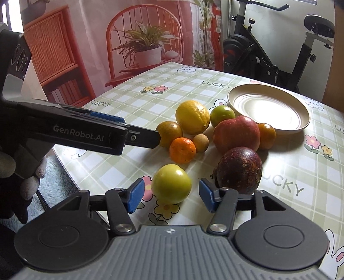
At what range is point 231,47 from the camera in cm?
108.8

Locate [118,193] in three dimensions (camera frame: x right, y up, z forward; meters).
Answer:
(-0.032, -0.031, 0.090)

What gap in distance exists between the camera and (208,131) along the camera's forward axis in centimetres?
28.1

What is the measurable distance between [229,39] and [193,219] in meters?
1.369

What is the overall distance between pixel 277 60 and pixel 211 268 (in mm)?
1506

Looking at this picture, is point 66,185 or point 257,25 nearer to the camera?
point 66,185

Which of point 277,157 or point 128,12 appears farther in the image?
point 128,12

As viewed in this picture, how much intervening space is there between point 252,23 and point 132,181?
1263mm

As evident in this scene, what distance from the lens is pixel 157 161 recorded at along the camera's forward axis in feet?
0.811

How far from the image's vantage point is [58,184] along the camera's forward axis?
0.237 m

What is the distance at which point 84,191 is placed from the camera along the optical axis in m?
0.083

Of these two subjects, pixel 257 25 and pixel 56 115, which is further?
pixel 257 25

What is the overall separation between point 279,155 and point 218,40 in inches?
46.07

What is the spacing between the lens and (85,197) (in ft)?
0.253

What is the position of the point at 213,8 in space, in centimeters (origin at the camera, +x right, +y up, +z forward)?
(30.4, 95.3, 81.2)

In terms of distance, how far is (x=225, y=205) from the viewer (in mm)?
76

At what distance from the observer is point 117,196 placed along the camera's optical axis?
0.280 feet
